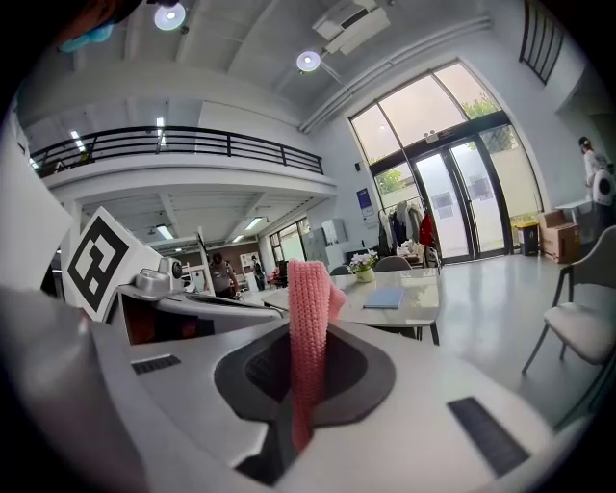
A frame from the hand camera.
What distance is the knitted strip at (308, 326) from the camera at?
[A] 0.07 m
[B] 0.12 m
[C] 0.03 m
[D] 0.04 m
[A]
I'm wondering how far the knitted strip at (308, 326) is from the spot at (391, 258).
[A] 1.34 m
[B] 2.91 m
[A]
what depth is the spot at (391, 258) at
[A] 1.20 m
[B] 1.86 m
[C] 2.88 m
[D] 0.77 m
[A]
